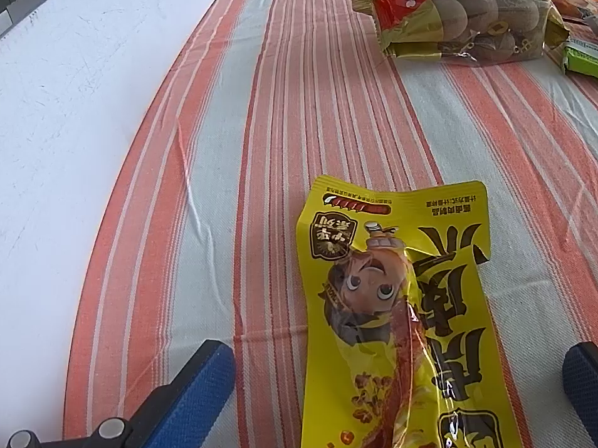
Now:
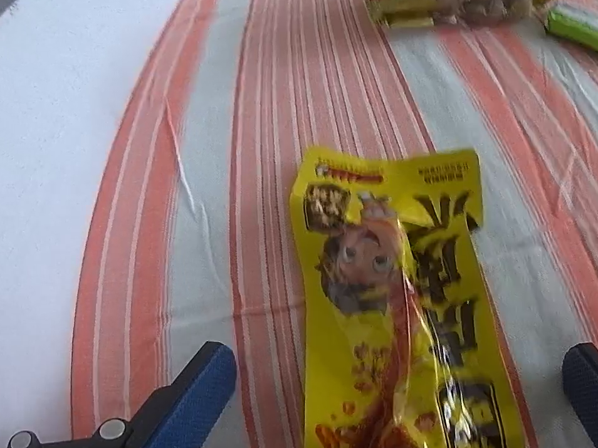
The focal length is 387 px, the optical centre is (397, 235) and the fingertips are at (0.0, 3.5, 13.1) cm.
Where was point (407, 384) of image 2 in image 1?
[408, 414]
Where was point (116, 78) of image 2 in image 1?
[130, 97]
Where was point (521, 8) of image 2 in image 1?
[532, 46]
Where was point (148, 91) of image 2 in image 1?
[161, 112]
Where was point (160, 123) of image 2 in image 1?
[171, 145]
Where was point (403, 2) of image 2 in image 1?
[411, 33]
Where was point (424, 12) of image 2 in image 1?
[433, 45]
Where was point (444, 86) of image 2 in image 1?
[454, 119]
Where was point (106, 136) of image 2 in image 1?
[117, 153]
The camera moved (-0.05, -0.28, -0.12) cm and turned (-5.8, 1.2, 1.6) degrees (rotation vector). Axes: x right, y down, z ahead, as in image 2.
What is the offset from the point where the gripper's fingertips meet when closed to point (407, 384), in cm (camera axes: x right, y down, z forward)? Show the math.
In image 1: (408, 414)
Lens distortion: too large to triangulate
Depth ≈ 9.5 cm
Right of the camera ≈ 0.3 cm
Down from the camera ≈ 3.8 cm
From the fingertips = (right, down, depth) − fingertips = (0.3, 3.8, 9.5) − (0.0, 3.5, 13.1) = (0.3, 0.3, -3.6) cm
Would the fingertips close on that exact spot? maybe
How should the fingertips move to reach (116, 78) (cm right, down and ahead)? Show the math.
In image 1: (130, 97)
Lens distortion: too large to triangulate
Depth ≈ 15.9 cm
Right of the camera ≈ -15.6 cm
Down from the camera ≈ -8.7 cm
From the fingertips = (right, down, depth) − fingertips = (-15.6, -8.7, 15.9) − (0.0, 3.5, 13.1) = (-15.6, -12.2, 2.8) cm
Would the fingertips close on that exact spot? no
